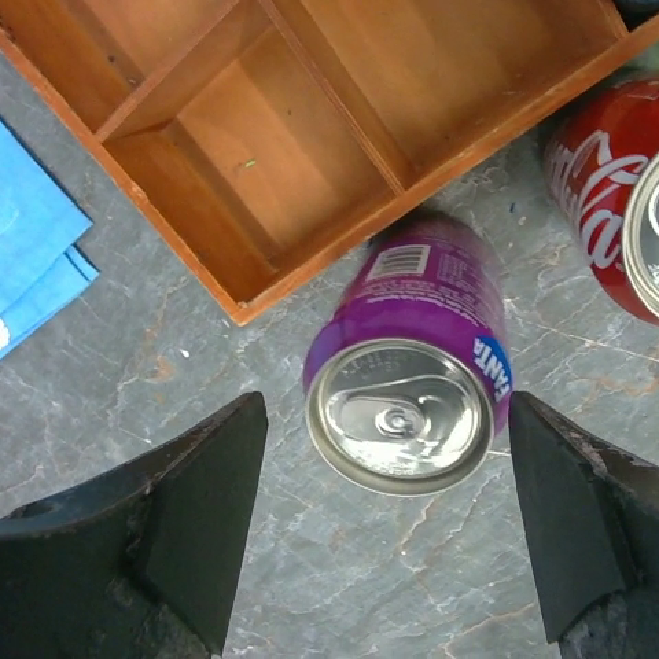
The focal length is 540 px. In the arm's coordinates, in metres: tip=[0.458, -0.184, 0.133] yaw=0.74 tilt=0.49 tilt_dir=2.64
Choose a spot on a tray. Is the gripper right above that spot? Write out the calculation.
Tray: at (288, 124)
Going straight down, the gripper lands at: (384, 397)
Gap right in the image ≈ -0.060 m
Gap up in the image ≈ 0.065 m
Image right, in the arm's axes = (cos(yaw), sin(yaw)) = (cos(0.74), sin(0.74)) = (0.738, 0.674)
Image up, in the arm's axes = (-sin(yaw), cos(yaw)) = (-0.674, 0.738)
Move = gap right * image right + gap up * image up = -0.060 * (0.738, 0.674) + 0.065 * (-0.674, 0.738) = (-0.088, 0.008) m
Goal = tip + move = (0.458, -0.184) + (-0.088, 0.008) = (0.370, -0.176) m
Length of the move = sqrt((-0.088)^2 + 0.008^2) = 0.088 m
Lined up (within 0.02 m)? 0.088 >= 0.02, so no
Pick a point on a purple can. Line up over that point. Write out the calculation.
Purple can: at (405, 398)
Going straight down, the gripper lands at: (384, 397)
Gap right in the image ≈ 0.006 m
Gap up in the image ≈ -0.001 m
Image right, in the arm's axes = (cos(yaw), sin(yaw)) = (cos(0.74), sin(0.74)) = (0.738, 0.674)
Image up, in the arm's axes = (-sin(yaw), cos(yaw)) = (-0.674, 0.738)
Move = gap right * image right + gap up * image up = 0.006 * (0.738, 0.674) + (-0.001) * (-0.674, 0.738) = (0.005, 0.003) m
Goal = tip + move = (0.458, -0.184) + (0.005, 0.003) = (0.463, -0.181) m
Length of the move = sqrt(0.005^2 + 0.003^2) = 0.006 m
Already lined up (within 0.02 m)? 0.006 < 0.02, so yes
